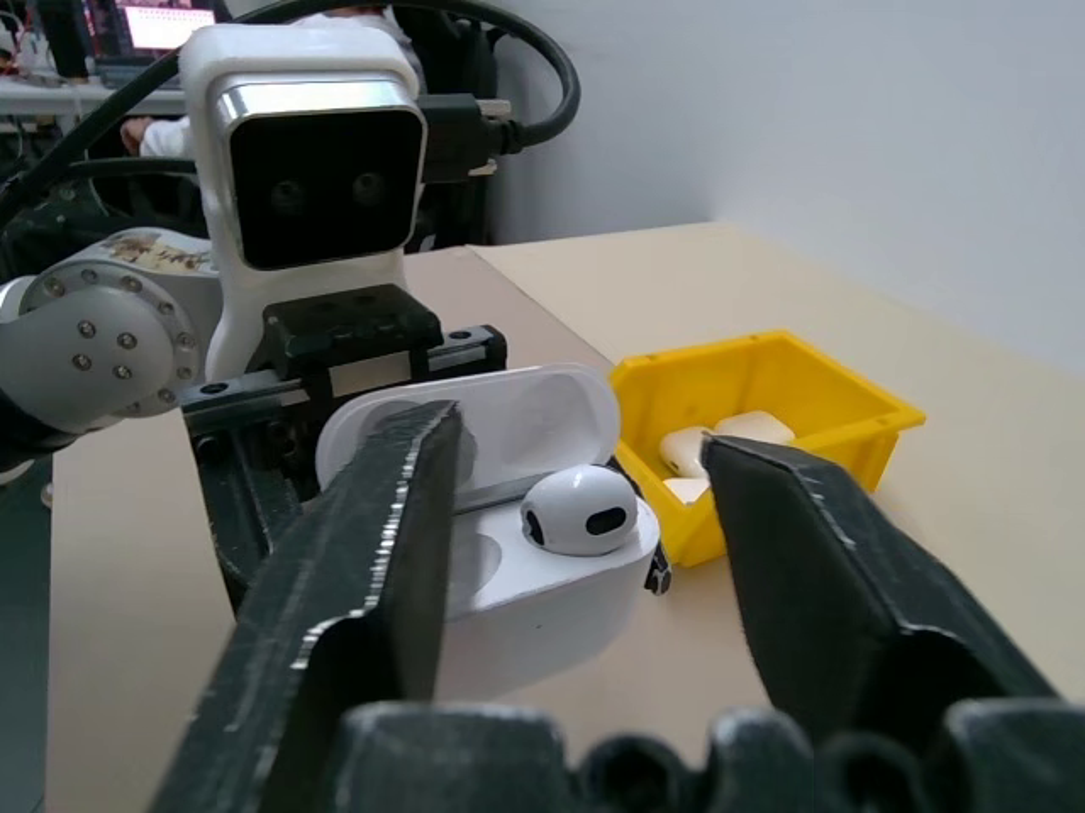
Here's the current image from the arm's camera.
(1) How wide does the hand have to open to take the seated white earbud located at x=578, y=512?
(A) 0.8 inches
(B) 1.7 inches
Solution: (A)
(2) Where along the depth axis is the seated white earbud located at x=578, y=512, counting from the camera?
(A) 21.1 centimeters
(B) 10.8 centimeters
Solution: (B)
